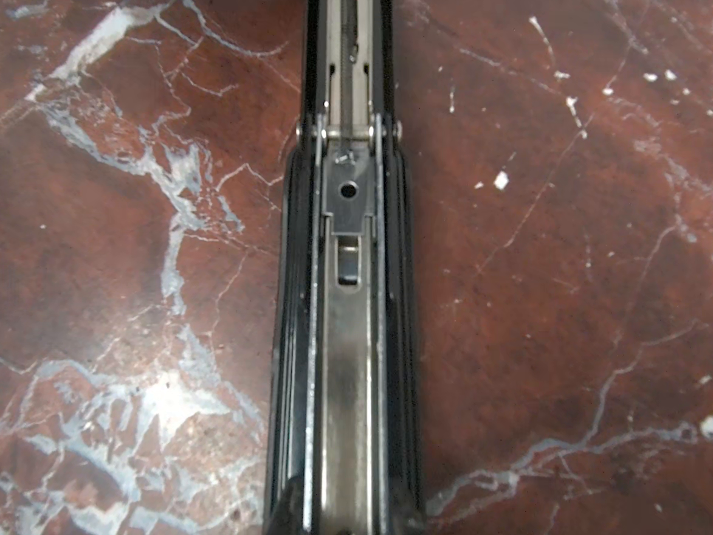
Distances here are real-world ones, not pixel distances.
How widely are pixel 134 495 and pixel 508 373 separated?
10.6 centimetres

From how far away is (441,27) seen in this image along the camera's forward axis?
0.454 ft

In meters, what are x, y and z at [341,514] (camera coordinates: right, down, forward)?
(-0.003, 0.046, 0.083)

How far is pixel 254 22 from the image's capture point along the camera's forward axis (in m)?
0.14

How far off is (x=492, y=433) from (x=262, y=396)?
0.06 metres

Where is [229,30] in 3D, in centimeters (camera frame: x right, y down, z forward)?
(-4.4, -7.6, 13.9)

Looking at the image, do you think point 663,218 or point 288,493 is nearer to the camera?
point 288,493

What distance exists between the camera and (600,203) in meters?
0.13

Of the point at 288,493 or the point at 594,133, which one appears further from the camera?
the point at 594,133

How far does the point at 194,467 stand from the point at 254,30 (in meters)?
0.13

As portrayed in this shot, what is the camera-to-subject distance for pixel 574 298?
120mm

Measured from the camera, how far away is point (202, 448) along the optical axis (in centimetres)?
11.1

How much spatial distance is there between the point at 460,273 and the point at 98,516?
11.6cm

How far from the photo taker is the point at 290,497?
8.1cm

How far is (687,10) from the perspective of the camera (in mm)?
139

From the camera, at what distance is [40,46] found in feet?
0.45

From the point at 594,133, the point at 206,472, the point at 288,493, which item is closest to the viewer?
the point at 288,493
